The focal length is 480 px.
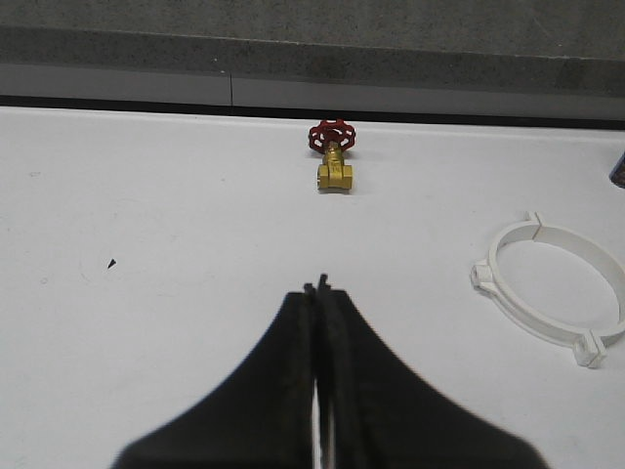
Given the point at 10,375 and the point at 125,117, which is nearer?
the point at 10,375

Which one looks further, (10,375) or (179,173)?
(179,173)

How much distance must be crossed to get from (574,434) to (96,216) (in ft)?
1.399

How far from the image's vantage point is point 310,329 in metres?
0.106

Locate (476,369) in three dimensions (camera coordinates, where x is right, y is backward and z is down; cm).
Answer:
(12.3, -36.5, 11.9)

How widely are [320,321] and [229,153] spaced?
435 millimetres

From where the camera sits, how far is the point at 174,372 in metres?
0.345

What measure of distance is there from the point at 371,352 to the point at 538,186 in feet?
1.639

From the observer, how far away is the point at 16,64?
53.2 cm

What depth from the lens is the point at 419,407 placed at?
70 mm

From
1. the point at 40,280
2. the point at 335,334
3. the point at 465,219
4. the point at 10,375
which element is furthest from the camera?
the point at 465,219

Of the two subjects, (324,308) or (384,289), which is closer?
(324,308)

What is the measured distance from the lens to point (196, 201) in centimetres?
47.1

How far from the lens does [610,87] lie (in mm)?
577

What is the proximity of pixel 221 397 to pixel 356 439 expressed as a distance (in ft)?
0.070

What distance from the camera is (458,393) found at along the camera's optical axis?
35.0 cm

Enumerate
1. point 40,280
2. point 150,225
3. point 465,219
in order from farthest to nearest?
point 465,219 → point 150,225 → point 40,280

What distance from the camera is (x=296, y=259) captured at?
0.429 metres

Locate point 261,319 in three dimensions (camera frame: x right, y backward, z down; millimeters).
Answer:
(-42, -382, 85)

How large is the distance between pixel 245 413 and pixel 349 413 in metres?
0.015

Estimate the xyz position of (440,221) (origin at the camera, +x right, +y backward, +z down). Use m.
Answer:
(0.127, -0.478, 0.008)

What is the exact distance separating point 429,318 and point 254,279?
149 millimetres

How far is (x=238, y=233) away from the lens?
0.446 meters
